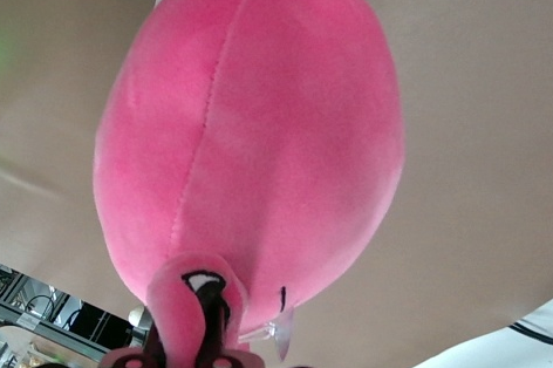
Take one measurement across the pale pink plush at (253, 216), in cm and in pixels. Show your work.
True size ~ 10.5 cm
Edges: (111, 95), (331, 282)
Size in pixels = sqrt((331 - 111)**2 + (282 - 95)**2) = 289 px
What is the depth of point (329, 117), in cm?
15.0
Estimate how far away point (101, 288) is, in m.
1.258
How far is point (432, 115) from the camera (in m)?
0.504
